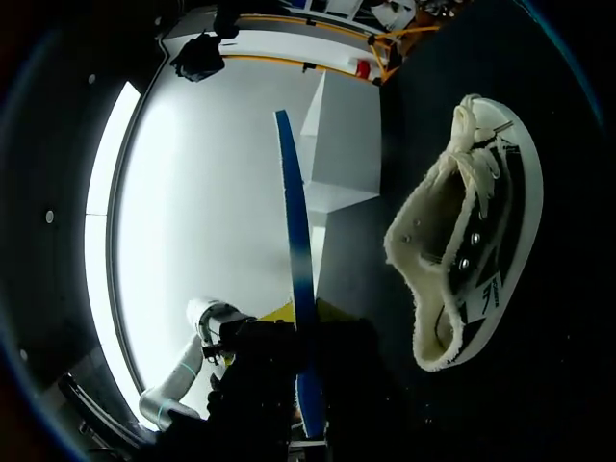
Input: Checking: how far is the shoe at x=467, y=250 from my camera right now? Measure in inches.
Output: Depth: 3.8 inches.
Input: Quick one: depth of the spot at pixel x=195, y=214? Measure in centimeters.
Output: About 147.1 centimeters from the camera.
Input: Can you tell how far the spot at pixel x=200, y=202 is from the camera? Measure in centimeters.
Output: Around 147.6 centimeters.
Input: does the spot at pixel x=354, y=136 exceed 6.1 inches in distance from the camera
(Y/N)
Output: Y
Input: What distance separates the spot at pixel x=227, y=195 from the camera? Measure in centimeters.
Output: I'd say 151.6 centimeters.
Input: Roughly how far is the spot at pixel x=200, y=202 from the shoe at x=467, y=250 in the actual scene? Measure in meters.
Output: They're about 1.705 meters apart.
